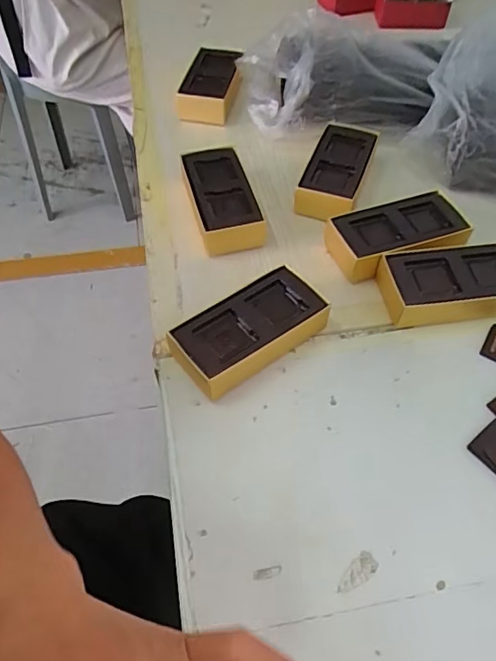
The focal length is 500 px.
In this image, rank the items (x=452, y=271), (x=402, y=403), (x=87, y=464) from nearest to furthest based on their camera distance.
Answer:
(x=402, y=403)
(x=452, y=271)
(x=87, y=464)

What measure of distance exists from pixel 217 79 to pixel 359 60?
166mm

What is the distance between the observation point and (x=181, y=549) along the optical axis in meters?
0.306

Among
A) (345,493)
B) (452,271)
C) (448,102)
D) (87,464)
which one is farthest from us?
(87,464)

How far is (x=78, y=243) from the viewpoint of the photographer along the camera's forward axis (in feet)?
5.500

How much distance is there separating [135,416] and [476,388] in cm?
94.2

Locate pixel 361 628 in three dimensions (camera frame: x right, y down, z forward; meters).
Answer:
(0.064, 0.169, 0.284)

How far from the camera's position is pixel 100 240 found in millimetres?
1666

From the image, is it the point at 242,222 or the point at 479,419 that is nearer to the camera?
the point at 479,419

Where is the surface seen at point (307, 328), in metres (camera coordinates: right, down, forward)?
(0.046, -0.001, 0.388)

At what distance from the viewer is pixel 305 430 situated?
1.160 feet

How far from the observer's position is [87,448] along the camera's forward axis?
1149 millimetres

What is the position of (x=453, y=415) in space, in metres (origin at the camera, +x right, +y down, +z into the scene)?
(0.148, 0.062, 0.361)

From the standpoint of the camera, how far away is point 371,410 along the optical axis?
36.3 centimetres

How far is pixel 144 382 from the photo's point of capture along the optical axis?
4.076 feet

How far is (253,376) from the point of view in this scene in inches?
14.72

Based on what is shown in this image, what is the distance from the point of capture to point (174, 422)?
0.355 m

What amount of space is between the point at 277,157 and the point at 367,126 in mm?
102

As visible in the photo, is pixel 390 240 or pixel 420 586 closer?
pixel 420 586

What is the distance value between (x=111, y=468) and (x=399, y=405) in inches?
34.96

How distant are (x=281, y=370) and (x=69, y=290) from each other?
118.9 cm

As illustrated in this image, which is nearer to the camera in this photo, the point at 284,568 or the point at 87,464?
the point at 284,568

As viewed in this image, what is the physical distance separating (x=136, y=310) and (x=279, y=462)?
1.082 metres
